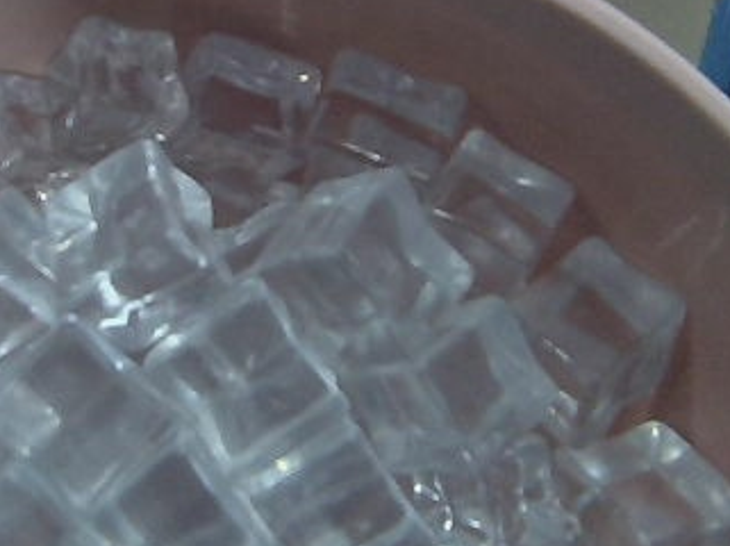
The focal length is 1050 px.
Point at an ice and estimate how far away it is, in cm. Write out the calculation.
Position in the image: (601, 319)
Edges: (542, 278), (645, 399)
Size in pixels = √((645 − 542)² + (399 − 278)²) = 159 px
Real size ≈ 2.6 cm
Depth = focal length × real size ÷ size in pixels = 1050 × 2.6 ÷ 159 = 17.2 cm
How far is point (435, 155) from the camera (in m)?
0.173
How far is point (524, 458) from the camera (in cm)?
17.2
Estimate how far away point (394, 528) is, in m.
0.169
